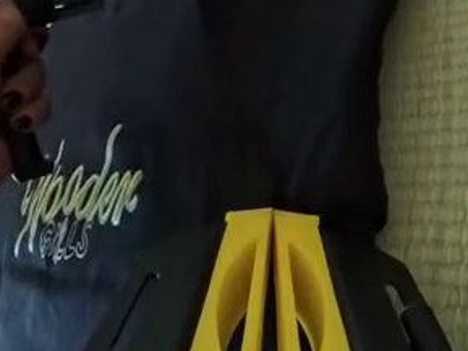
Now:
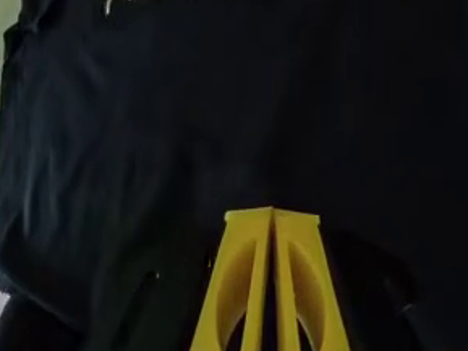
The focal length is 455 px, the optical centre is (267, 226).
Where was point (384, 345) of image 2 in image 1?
on the gripper
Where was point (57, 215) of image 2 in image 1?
out of view
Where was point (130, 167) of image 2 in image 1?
out of view
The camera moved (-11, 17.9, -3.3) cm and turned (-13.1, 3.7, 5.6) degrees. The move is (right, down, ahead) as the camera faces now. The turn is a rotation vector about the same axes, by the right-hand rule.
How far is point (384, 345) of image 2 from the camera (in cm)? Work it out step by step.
Match in image 1: it moves with the camera, so can't triangulate
Depth by eye ≈ 8.0 cm
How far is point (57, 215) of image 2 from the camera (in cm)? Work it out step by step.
Match in image 1: out of view, so can't triangulate
Depth by eye ≈ 41.7 cm
